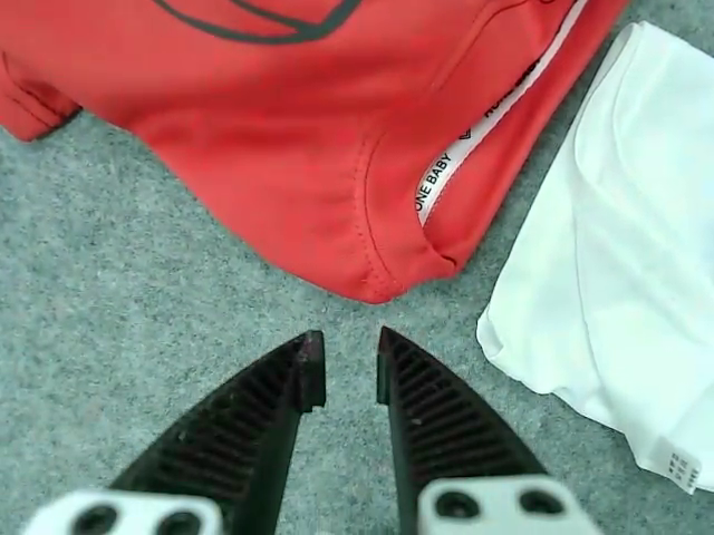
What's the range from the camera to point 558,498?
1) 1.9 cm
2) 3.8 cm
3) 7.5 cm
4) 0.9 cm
3

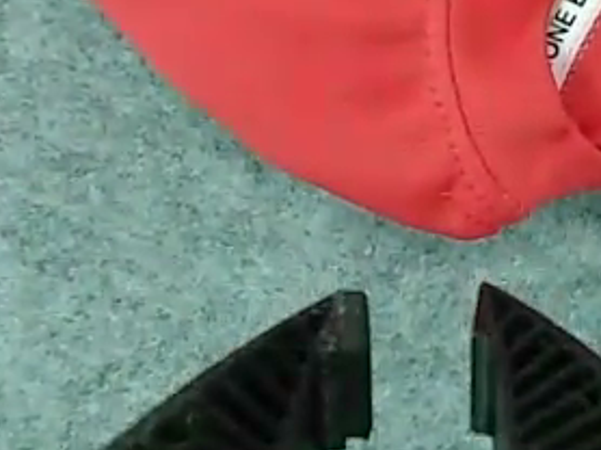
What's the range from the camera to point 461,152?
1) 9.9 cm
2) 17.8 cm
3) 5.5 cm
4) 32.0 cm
2

